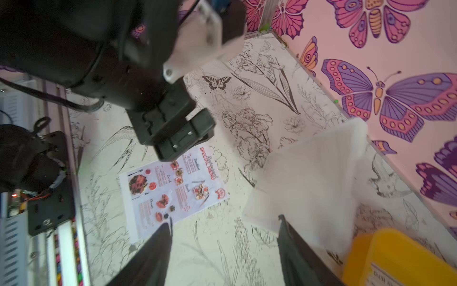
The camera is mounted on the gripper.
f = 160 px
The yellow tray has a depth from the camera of 13.0 inches.
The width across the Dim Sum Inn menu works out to 5.3 inches.
